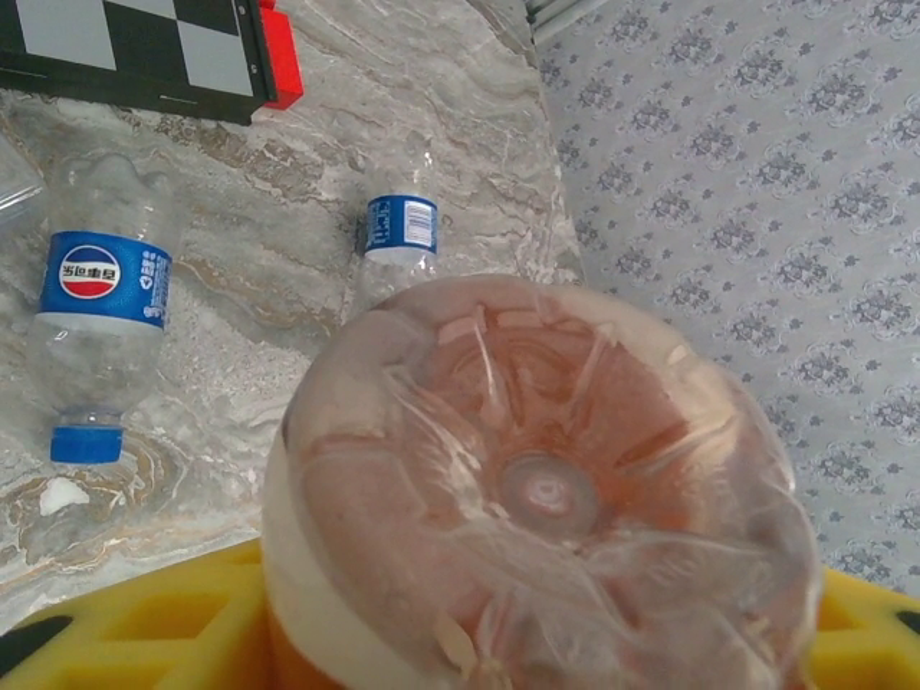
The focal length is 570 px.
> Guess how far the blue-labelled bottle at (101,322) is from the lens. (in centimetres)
I'd estimate 27.2 cm.
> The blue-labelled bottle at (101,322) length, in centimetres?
15.5 cm.
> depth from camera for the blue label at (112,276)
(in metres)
0.276 m from the camera.
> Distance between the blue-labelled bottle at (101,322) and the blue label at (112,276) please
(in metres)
The distance is about 0.023 m.
